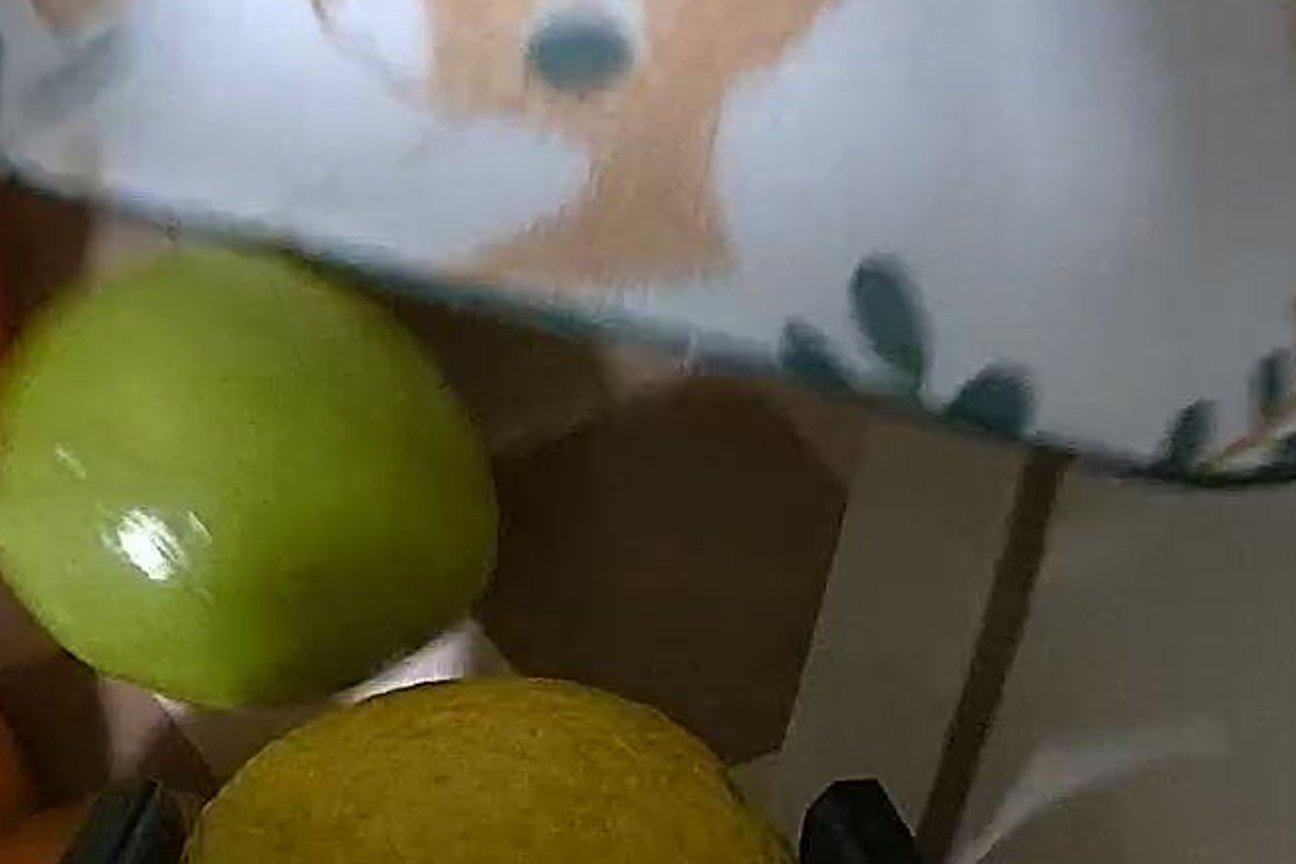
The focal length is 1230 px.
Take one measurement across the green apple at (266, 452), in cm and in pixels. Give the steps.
True size: about 5.1 cm
Edge pixels: (26, 606), (424, 353)
Apparent size = sqrt((424 - 26)^2 + (606 - 353)^2) = 472 px
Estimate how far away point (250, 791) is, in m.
0.105
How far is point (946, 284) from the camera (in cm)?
11.9
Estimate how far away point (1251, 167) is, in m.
0.111
